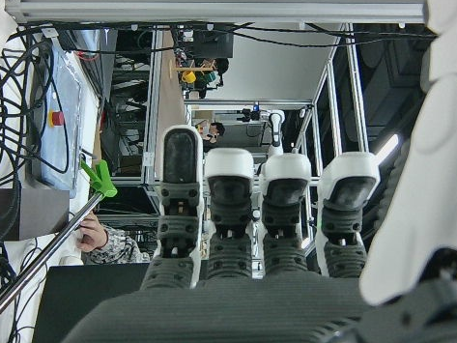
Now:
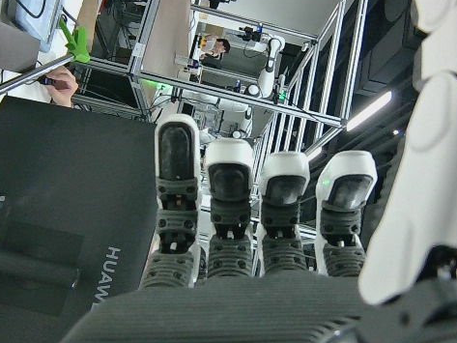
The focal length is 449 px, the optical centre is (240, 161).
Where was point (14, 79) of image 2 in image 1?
[52, 242]
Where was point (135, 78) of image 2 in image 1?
[150, 187]
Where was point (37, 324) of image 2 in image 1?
out of view
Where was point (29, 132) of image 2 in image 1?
[85, 304]
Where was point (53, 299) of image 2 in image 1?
out of view
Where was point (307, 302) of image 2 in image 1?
on the gripper
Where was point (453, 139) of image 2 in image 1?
moved
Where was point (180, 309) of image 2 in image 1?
on the gripper
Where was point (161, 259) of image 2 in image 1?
moved
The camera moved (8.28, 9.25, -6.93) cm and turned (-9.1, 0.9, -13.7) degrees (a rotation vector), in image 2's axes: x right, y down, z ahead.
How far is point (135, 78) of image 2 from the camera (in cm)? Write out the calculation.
In image 1: (150, 187)
Lens distortion: small
Corrected for the turn = (150, 187) rotated by (9.1, -0.9, 13.7) degrees = (147, 93)
Parallax in y = 93 − 78 = 15 px
Pixels from centre = 93 − 161 = -68 px
Depth = (focal length × move down − pixels from centre × move ahead) / parallax = (449 × 9.25 − (-68) × (-6.93)) / 15 = (4153.25 − 471.24) / 15 = 3682.01 / 15 = 245.5 cm
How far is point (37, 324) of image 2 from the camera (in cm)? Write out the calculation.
In image 1: out of view, so can't triangulate
Depth ≈ 65.4 cm
